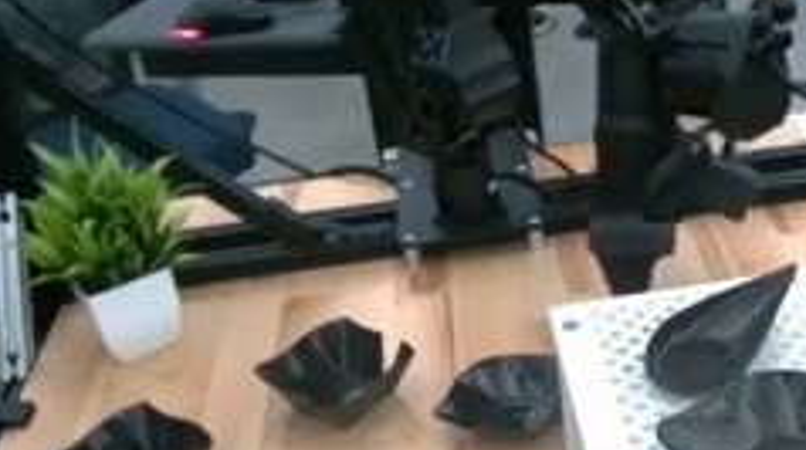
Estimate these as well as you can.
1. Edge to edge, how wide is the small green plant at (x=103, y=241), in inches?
4.1 in
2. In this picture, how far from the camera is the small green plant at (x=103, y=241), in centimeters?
78.8 cm
